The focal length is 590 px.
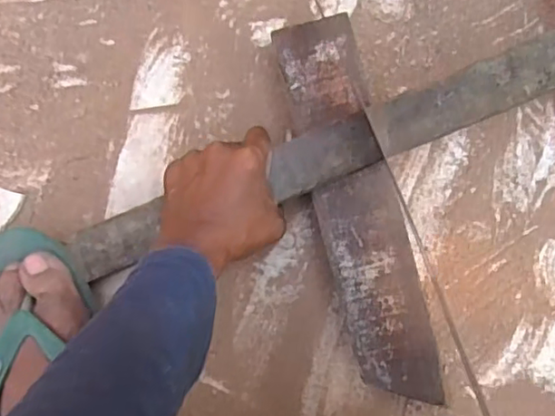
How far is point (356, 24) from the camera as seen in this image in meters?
0.544

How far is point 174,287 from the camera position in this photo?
1.261ft

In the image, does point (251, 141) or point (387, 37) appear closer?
point (251, 141)

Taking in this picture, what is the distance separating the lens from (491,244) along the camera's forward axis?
51.5 centimetres

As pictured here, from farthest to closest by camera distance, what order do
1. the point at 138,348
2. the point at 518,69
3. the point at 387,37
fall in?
the point at 387,37
the point at 518,69
the point at 138,348

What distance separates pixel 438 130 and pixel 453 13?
166 millimetres

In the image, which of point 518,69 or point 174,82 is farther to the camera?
point 174,82

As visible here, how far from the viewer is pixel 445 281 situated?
0.520m

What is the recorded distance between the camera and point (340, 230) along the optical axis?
1.582 ft

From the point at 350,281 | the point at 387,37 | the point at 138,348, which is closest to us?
the point at 138,348

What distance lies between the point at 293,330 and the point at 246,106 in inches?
8.18

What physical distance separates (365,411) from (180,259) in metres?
0.232

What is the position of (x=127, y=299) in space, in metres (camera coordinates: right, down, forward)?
(-0.089, 0.055, 0.374)

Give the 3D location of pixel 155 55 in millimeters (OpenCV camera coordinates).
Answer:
(-110, -140, 560)

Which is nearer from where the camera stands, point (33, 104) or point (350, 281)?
point (350, 281)

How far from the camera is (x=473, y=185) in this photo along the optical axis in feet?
1.718

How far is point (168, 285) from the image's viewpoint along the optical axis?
1.260 ft

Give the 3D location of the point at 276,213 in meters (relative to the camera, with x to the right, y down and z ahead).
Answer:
(0.000, 0.004, 0.466)

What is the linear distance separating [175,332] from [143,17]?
0.327 m

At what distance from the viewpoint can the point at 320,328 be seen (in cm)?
52.8

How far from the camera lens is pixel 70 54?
56.8cm

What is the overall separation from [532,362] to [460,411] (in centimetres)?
7.9

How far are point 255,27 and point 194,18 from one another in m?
0.056
